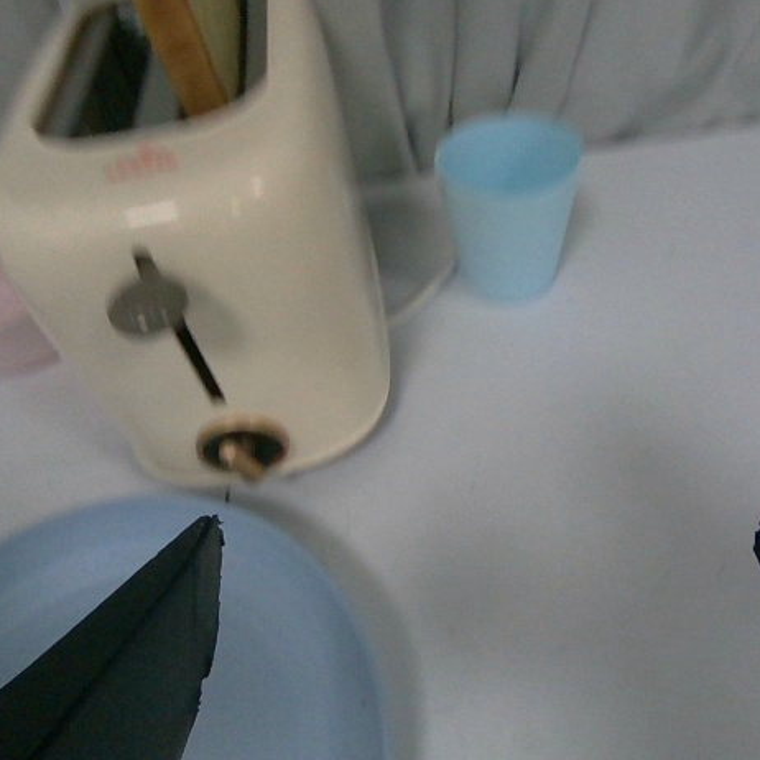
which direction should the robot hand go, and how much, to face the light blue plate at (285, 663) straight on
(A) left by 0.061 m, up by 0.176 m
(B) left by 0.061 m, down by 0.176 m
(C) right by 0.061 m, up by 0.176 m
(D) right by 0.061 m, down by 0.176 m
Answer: B
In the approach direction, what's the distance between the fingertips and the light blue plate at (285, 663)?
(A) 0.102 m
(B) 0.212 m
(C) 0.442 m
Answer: A
